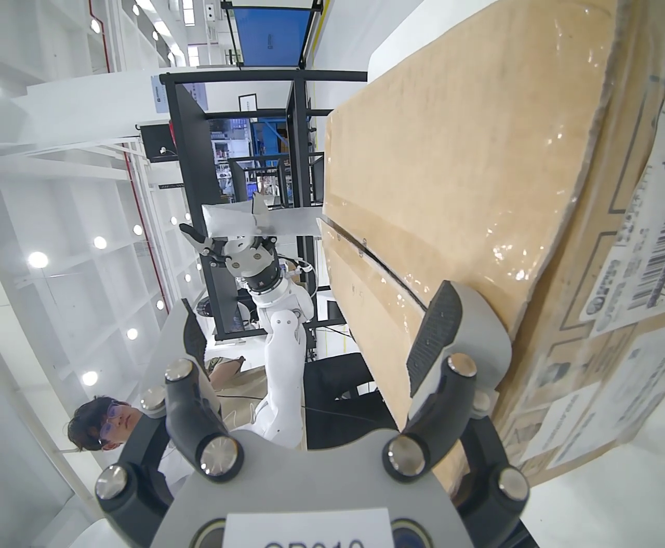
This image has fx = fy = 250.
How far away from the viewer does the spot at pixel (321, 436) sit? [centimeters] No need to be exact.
74

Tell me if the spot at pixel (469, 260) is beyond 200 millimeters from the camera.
no

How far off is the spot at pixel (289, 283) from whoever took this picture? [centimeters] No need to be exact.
45

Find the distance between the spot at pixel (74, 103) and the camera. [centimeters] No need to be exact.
291

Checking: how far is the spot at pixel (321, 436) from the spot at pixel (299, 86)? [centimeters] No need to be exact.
101

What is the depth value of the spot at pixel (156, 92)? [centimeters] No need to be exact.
307

